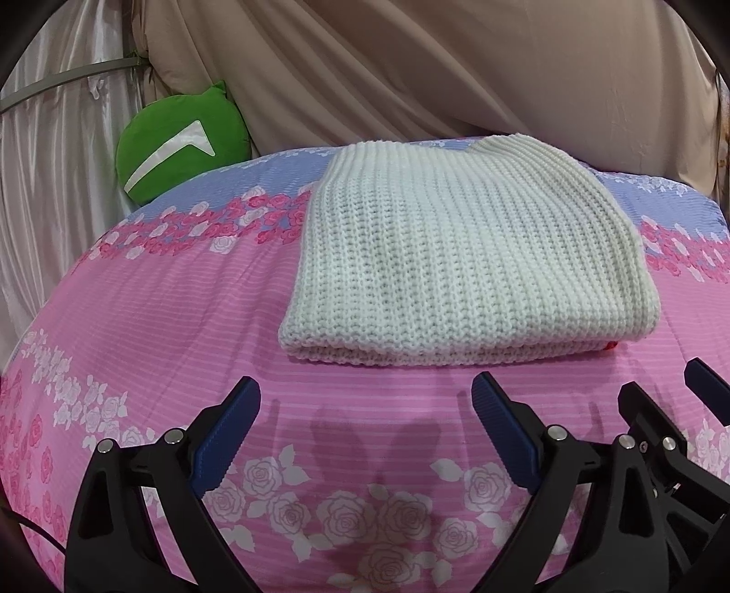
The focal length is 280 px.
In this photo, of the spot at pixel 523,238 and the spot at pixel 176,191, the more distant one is the spot at pixel 176,191.
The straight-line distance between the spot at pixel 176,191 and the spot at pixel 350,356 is 518 millimetres.
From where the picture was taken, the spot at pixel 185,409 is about 141 millimetres away.
